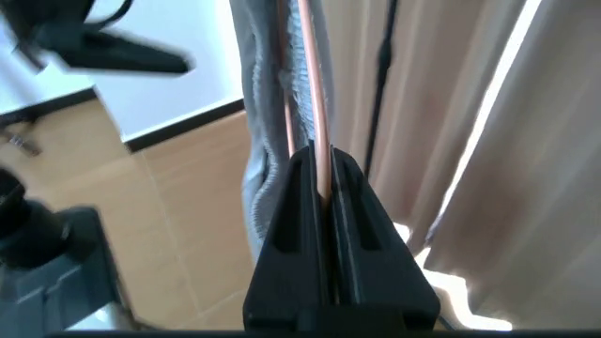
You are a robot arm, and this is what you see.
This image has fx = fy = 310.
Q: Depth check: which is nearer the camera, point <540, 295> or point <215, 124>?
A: Point <540, 295> is the nearer one.
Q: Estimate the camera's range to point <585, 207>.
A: Estimated at 0.59m.
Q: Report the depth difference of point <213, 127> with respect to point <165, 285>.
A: Estimated 0.63m.
